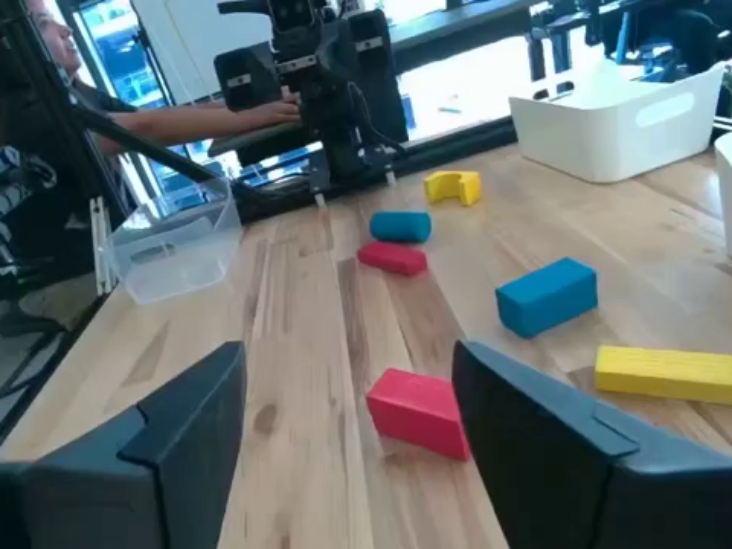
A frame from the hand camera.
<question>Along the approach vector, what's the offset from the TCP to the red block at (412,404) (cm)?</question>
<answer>Looks like 14.1 centimeters.</answer>
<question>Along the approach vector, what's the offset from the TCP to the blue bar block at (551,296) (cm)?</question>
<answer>Looks like 21.0 centimeters.</answer>
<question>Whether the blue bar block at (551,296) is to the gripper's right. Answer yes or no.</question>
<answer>Yes</answer>
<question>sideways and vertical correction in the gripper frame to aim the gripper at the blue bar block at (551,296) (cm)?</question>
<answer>Move 15.2 centimeters right and 7.4 centimeters down.</answer>
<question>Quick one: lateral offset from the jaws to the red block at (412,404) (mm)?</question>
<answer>Roughly 48 millimeters right.</answer>
